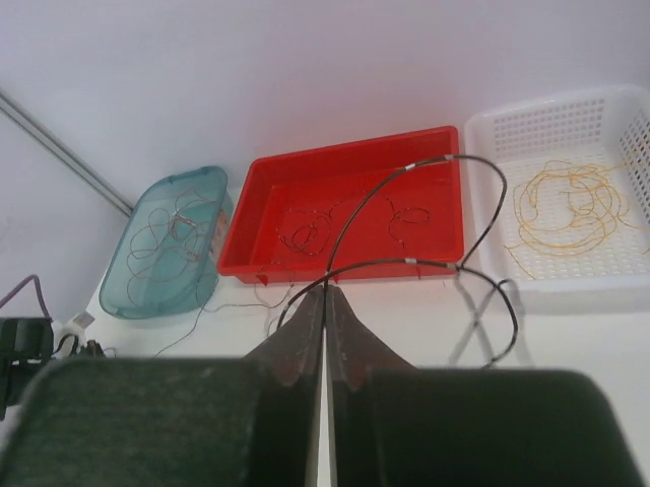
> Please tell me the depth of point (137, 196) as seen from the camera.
1.070 metres
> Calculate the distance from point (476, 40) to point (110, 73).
0.661 metres
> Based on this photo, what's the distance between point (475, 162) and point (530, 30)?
0.204 metres
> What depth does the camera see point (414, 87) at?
0.688 metres
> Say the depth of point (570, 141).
0.700 metres
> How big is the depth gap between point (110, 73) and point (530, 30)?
0.162 metres
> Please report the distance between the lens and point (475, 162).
0.668 metres
